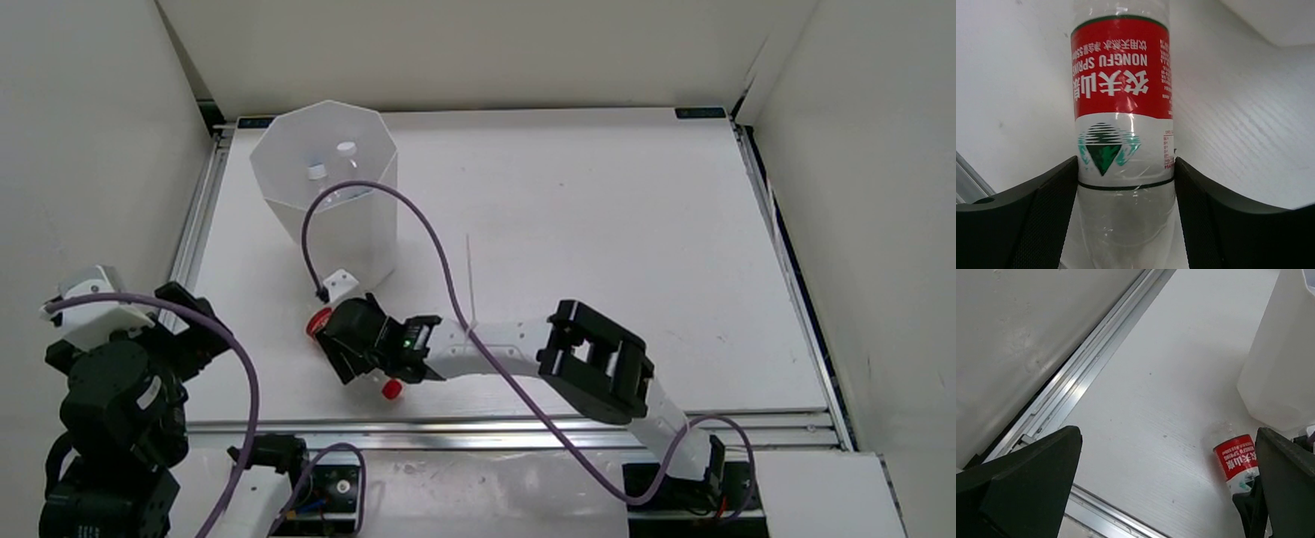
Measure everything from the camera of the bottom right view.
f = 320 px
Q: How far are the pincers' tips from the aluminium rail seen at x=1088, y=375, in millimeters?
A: 443 mm
